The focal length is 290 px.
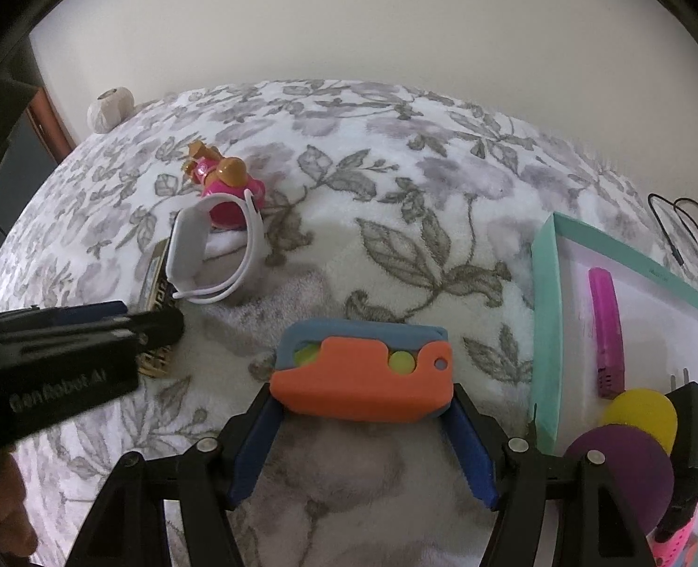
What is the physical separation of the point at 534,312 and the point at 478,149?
0.480 ft

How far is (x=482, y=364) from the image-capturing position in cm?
11.7

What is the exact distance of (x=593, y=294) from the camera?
0.409 feet

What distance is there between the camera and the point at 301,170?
195mm

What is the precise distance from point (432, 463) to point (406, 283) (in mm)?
85

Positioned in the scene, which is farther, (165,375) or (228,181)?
(228,181)

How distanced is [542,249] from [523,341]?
5.1cm

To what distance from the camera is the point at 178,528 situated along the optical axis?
0.263 ft

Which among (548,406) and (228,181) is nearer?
(548,406)

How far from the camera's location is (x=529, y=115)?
257 millimetres

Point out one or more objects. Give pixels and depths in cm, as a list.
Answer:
- slim gold rectangular box (156, 363): 11.7 cm
- orange-and-blue plastic toy (361, 373): 9.9 cm
- mint-green cardboard tray (543, 338): 10.8 cm

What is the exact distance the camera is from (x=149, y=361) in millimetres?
112

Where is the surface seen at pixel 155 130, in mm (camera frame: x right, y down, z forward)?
(-273, -224, 298)

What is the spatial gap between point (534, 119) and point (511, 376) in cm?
32.5

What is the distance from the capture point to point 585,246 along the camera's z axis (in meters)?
0.131

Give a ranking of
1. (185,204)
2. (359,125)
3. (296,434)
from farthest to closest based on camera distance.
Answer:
(359,125) → (185,204) → (296,434)

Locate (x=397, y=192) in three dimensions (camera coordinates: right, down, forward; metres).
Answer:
(0.030, -0.058, 0.176)

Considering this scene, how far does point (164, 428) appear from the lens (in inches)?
4.25
